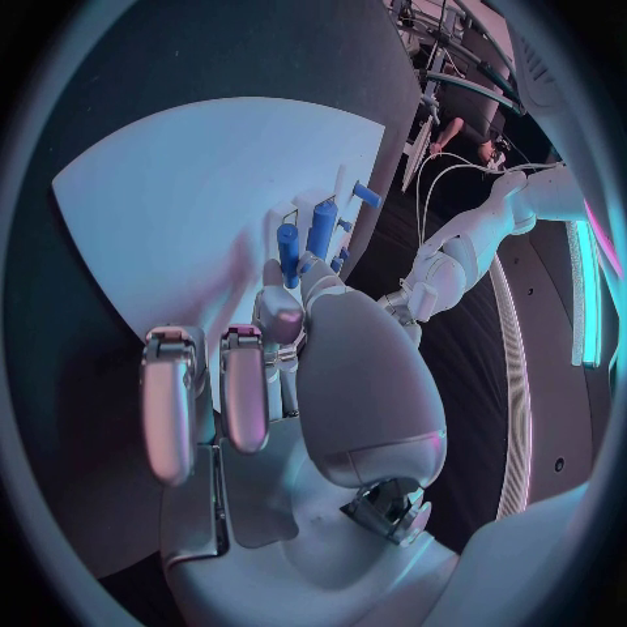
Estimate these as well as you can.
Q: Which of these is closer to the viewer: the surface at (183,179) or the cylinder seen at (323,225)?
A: surface at (183,179)
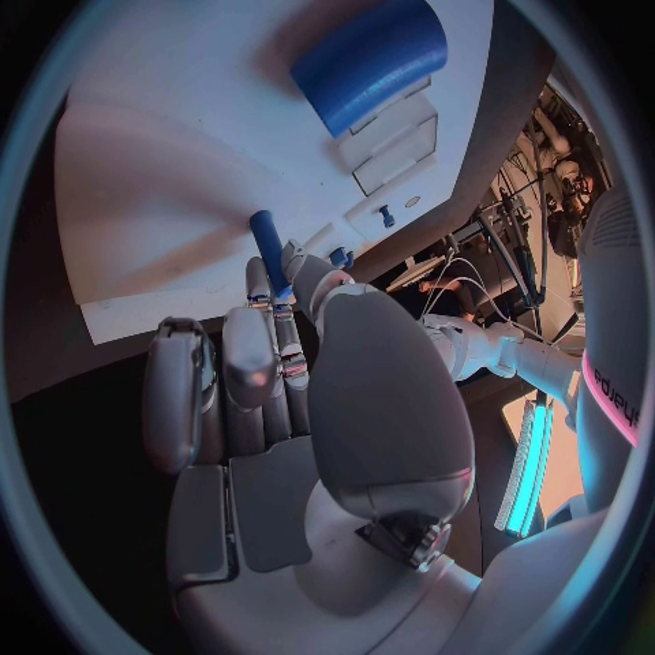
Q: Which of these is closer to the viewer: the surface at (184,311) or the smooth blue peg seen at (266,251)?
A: smooth blue peg seen at (266,251)
